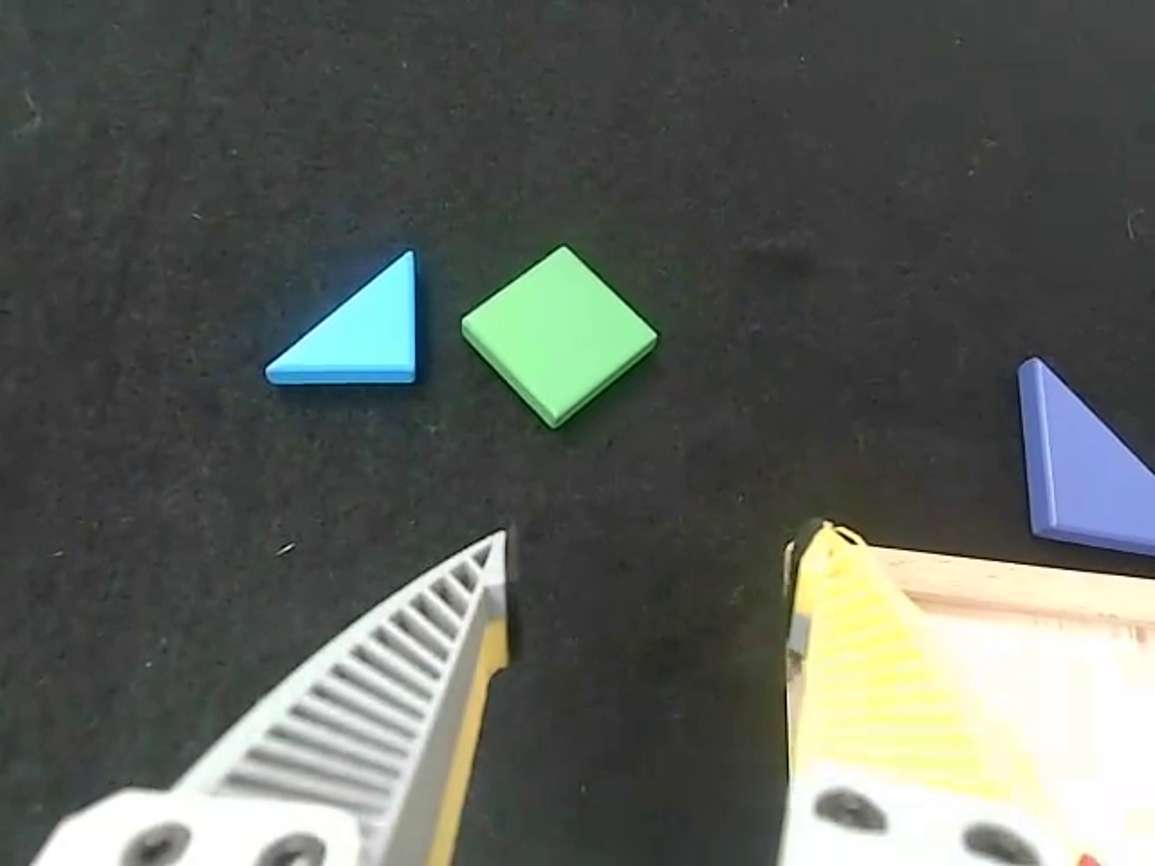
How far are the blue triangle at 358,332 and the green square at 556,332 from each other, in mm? 47 millimeters.
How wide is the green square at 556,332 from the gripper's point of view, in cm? 3.5 centimeters.
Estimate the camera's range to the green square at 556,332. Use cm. 19.9 centimeters.
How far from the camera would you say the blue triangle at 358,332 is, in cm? 19.5 centimeters.
